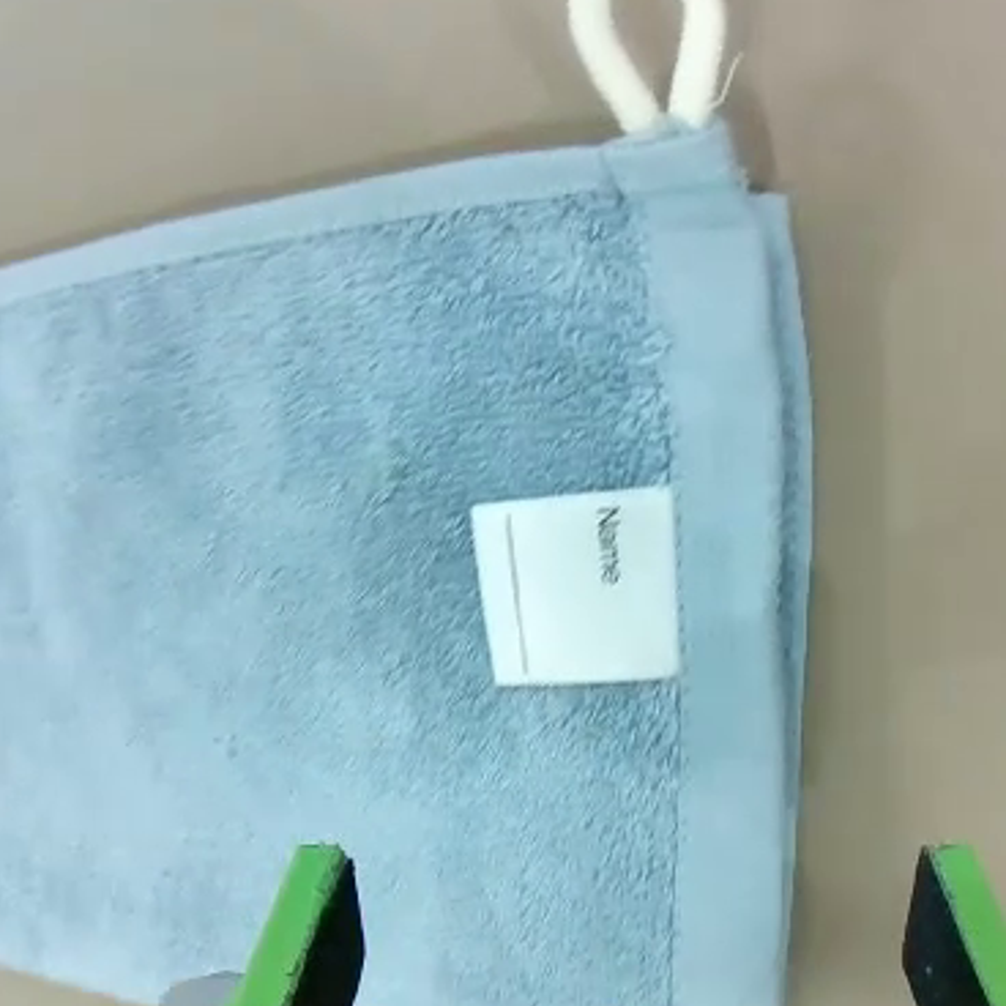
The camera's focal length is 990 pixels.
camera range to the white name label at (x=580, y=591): 16.6 cm.
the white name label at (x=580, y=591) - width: 3.3 cm.
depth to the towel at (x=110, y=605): 18.3 cm.
